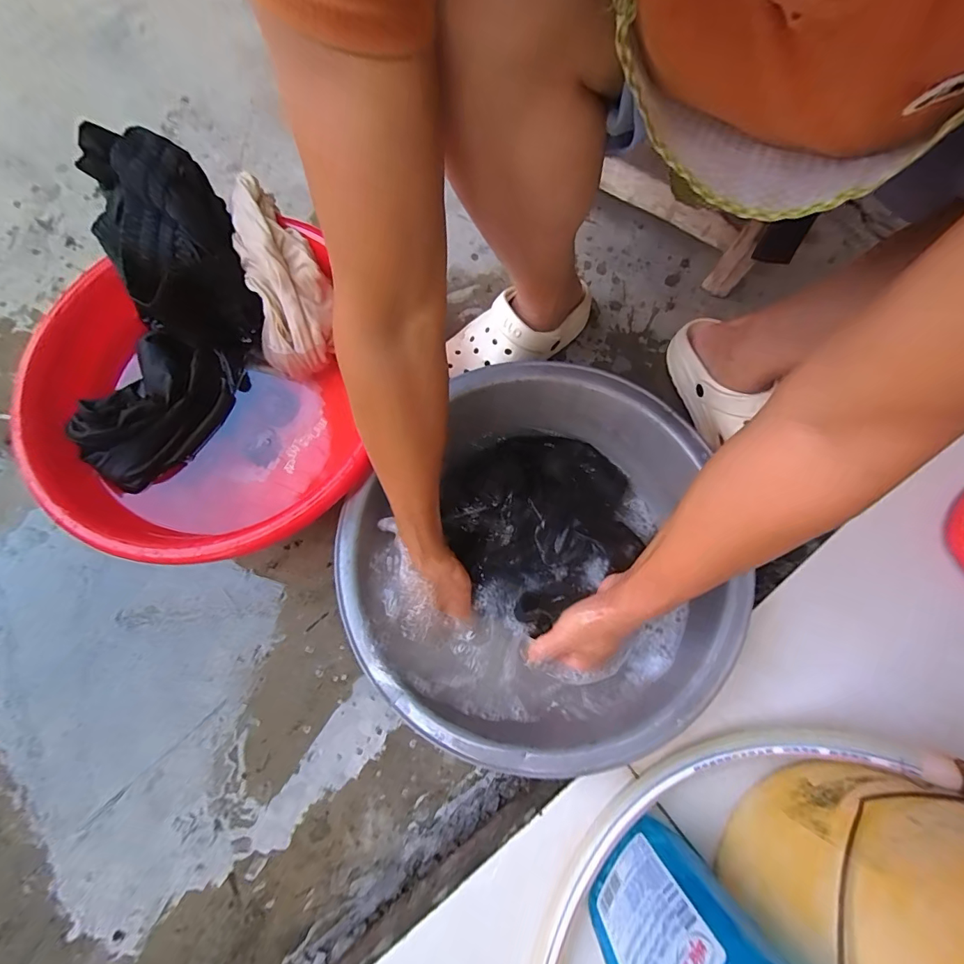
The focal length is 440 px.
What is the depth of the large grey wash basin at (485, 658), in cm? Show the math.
Endpoints: (334, 574), (753, 574)
True size: about 42.3 cm
Apparent size = 753 - 334 = 419 px
Distance = focal length * true size / apparent size = 440 * 42.3 / 419 = 44.4 cm
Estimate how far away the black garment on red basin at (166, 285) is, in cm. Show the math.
Endpoints: (148, 128), (136, 493)
True size: about 37.2 cm
Apparent size = sqrt((148 - 136)^2 + (493 - 128)^2) = 365 px
Distance = focal length * true size / apparent size = 440 * 37.2 / 365 = 44.8 cm
